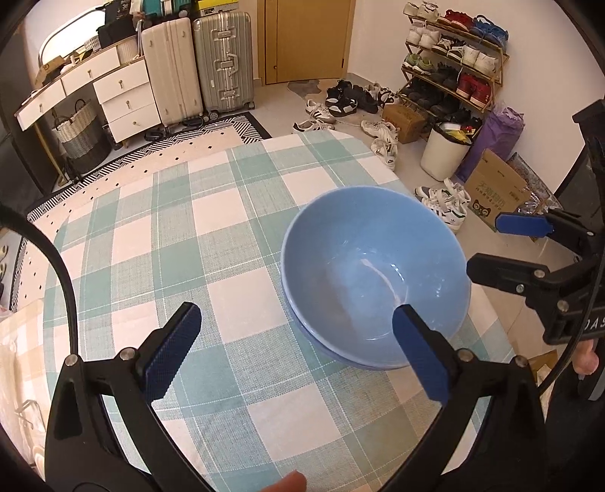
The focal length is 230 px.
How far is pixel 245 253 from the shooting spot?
0.926 ft

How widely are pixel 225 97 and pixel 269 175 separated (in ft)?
3.824

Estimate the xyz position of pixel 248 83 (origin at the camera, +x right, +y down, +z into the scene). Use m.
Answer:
(-0.285, -0.930, 1.168)

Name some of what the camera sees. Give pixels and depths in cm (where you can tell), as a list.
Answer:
- white bin [446,151]: 92.3 cm
- cardboard box [495,189]
- shoe rack [454,57]
- green-and-white checked cloth [197,235]: 29.5 cm
- light blue bowl [374,273]: 24.4 cm

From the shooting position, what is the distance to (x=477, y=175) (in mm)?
890

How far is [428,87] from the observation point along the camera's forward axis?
3.738 ft

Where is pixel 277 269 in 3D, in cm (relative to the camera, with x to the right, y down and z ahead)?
(-2.2, 3.8, 27.1)

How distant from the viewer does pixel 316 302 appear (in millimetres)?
214

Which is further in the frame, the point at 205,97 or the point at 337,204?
the point at 205,97

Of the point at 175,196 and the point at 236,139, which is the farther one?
the point at 236,139

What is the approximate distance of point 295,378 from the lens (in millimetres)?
202

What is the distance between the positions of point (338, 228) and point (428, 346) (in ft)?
0.560

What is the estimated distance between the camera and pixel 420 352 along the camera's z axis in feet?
0.254

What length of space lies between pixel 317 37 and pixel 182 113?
1.348 metres

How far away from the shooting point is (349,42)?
1.582 m

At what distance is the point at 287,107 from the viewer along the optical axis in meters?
1.365

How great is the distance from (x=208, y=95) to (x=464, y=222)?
155.5 cm

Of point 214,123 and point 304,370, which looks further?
point 214,123
